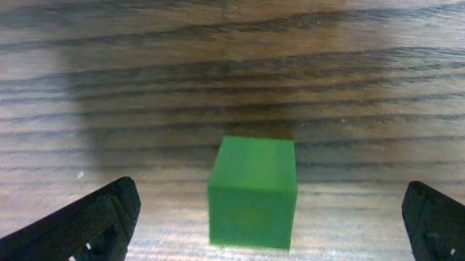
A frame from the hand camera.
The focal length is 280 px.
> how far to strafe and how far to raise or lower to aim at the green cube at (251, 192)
Approximately 0.5 cm left and 1.6 cm up.
